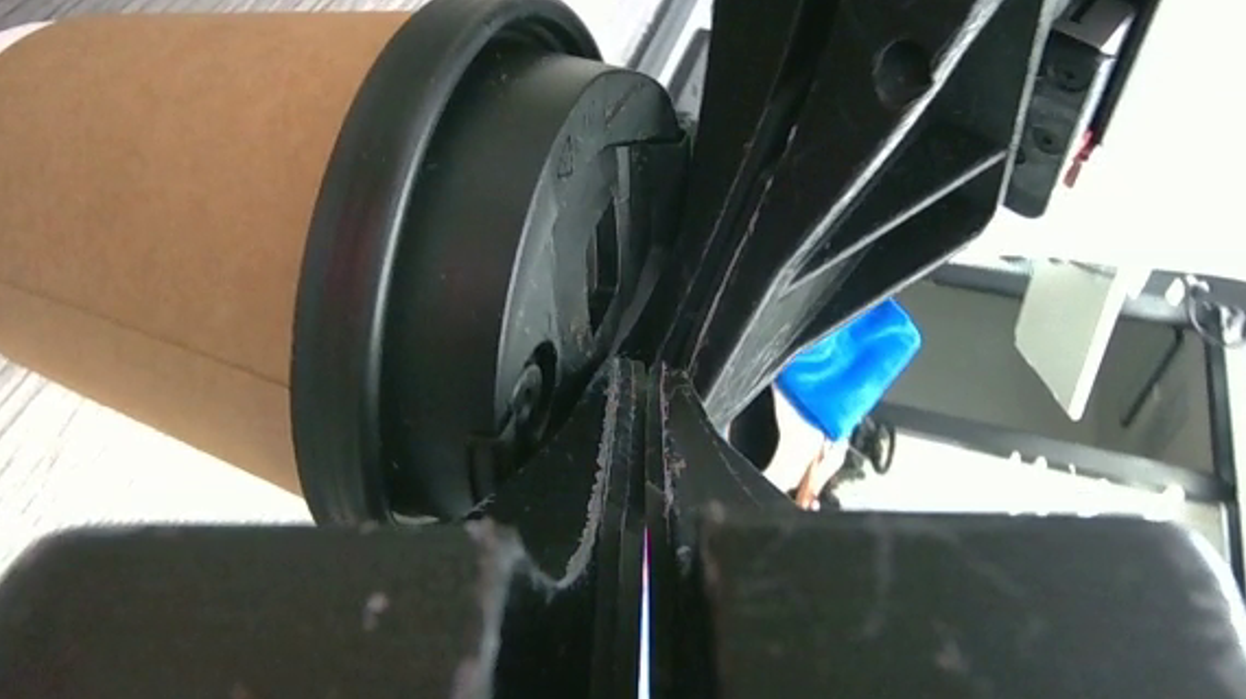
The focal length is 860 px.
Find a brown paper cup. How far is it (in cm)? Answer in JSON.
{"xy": [143, 156], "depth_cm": 9.9}
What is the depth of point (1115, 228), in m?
0.39
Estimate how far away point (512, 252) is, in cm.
9.3
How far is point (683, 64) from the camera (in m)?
0.51
